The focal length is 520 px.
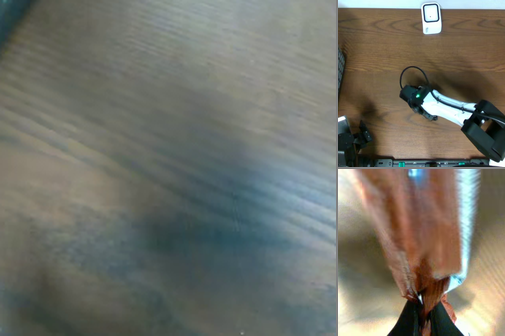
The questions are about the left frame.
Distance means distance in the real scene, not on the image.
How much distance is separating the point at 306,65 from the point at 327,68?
11mm

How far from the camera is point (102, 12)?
0.282m

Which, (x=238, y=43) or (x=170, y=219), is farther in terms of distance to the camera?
(x=238, y=43)

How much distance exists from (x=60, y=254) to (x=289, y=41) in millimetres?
170

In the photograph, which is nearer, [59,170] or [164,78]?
[59,170]

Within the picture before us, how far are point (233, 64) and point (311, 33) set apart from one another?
0.166 feet

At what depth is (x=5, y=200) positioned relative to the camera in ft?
0.753

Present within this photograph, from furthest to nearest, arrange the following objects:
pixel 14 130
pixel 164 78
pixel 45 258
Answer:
pixel 164 78
pixel 14 130
pixel 45 258

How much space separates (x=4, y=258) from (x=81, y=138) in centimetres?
6.9

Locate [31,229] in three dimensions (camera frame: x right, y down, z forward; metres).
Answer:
(-0.062, 0.028, 0.227)

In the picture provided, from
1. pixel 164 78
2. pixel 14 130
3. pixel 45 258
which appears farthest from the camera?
pixel 164 78

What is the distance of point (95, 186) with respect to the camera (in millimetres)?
240

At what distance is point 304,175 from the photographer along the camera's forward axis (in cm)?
26.2

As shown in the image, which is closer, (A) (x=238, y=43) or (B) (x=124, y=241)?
(B) (x=124, y=241)

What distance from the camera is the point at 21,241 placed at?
22.4 cm

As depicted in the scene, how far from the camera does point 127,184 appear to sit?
24.4 cm

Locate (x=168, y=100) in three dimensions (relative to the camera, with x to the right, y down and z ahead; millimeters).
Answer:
(-1, -34, 266)

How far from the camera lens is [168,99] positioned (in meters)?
0.266

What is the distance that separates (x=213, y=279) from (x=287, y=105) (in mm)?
101

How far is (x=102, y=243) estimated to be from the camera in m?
0.230

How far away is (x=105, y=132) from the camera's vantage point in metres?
0.252

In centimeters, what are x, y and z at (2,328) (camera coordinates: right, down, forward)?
(-6.9, 6.8, 20.8)

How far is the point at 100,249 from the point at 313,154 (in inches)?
4.56
